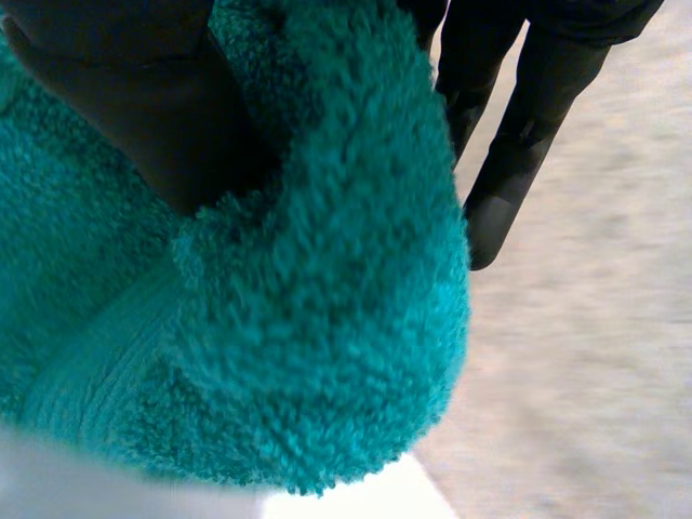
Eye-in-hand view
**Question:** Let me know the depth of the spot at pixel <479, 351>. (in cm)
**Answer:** About 56.2 cm

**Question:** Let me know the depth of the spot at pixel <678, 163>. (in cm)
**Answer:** About 52.3 cm

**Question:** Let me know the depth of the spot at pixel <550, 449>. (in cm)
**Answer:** About 51.9 cm

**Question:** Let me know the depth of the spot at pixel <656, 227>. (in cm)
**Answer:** About 52.0 cm

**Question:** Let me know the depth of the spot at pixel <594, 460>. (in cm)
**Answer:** About 50.3 cm

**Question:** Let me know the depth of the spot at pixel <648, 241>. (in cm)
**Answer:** About 52.1 cm

